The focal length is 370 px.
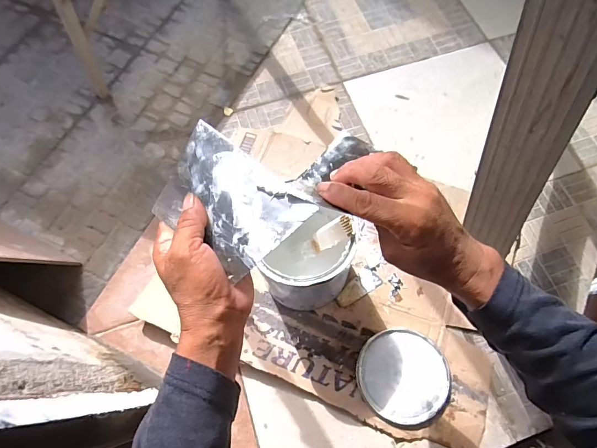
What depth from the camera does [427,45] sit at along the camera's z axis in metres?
0.947

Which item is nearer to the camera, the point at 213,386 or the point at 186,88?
the point at 213,386

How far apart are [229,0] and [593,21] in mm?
1023

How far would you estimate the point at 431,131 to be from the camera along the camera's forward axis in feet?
2.720

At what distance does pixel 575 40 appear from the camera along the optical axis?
28.8cm

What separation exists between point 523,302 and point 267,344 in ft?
1.508

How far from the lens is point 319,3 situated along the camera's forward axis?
3.365ft

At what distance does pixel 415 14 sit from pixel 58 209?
1.014 m

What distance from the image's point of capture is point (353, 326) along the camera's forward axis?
67.7 centimetres

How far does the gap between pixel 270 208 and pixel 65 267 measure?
1.984 ft

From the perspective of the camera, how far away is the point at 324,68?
0.930 metres

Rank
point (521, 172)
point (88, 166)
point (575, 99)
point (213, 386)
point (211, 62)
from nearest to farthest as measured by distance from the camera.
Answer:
point (213, 386)
point (575, 99)
point (521, 172)
point (88, 166)
point (211, 62)

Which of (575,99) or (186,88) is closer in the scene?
(575,99)

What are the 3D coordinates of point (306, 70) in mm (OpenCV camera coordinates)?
(20, -386, 926)

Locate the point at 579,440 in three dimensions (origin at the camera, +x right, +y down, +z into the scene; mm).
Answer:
(257, 198, 327)

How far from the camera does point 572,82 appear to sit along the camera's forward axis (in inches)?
12.40

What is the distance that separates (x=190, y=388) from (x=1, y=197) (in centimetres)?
81.5

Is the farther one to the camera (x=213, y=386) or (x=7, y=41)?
(x=7, y=41)

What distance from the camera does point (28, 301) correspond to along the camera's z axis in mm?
720

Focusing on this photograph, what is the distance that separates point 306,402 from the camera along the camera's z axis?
0.633 metres

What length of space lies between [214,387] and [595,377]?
12.31 inches

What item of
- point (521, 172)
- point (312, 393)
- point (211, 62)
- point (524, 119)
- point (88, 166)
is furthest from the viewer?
point (211, 62)

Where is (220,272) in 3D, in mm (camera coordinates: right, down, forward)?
(-64, 41, 308)
